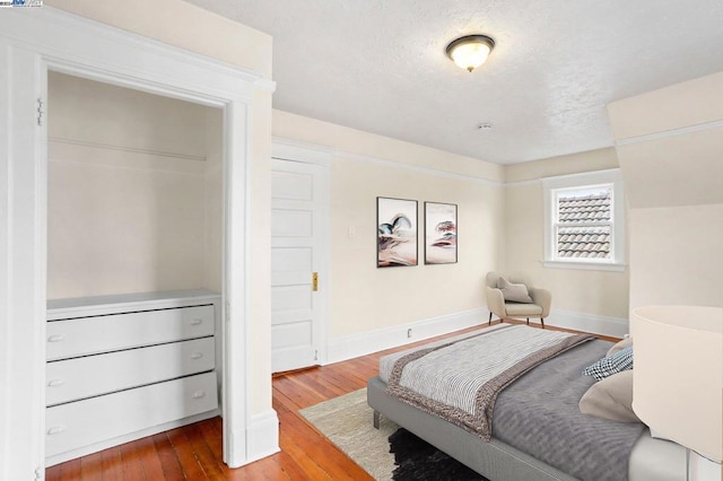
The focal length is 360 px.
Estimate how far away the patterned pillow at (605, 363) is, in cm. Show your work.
Opposite edges: (583, 373), (633, 355)
Actual size ≈ 30.5 cm
Apparent size = √((633 − 583)² + (373 − 355)²) = 53 px
Depth = focal length × actual size ÷ apparent size = 360 × 30.5 ÷ 53 = 207.2 cm
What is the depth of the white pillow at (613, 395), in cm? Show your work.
Opposite edges: (580, 399), (632, 399)
Actual size ≈ 24.2 cm
Apparent size = 632 − 580 = 52 px
Depth = focal length × actual size ÷ apparent size = 360 × 24.2 ÷ 52 = 167.5 cm
